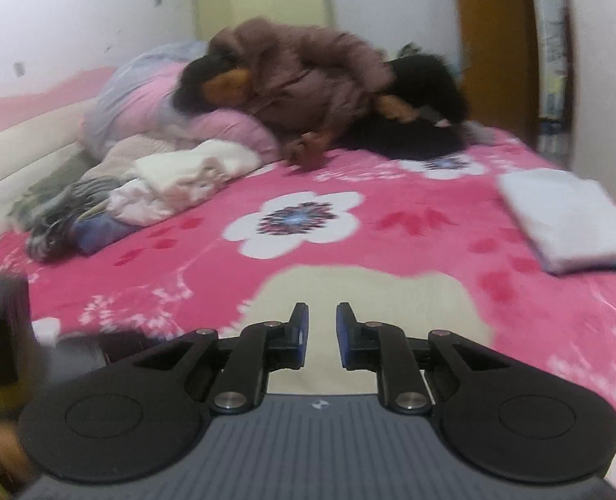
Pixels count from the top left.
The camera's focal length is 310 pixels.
[request] How much extra distance from the camera does the surface at <277, 144> have compared with the surface at <442, 297>, in cm? Just the number.
[reply] 67.5
[request] What distance is the surface at <438, 107> from the camera at, in cm? Just the number.
[reply] 74.7
[request] depth from camera for the surface at <283, 131>
(Unit: cm) Just the number.
[reply] 92.1
[request] Tell me the distance between the camera and the surface at <482, 314>. (Unit: cm) Just the number.
[reply] 29.7
[request] Could you work out the distance between the surface at <109, 203> and the surface at <133, 192>, in cm? Just the number.
[reply] 6.8
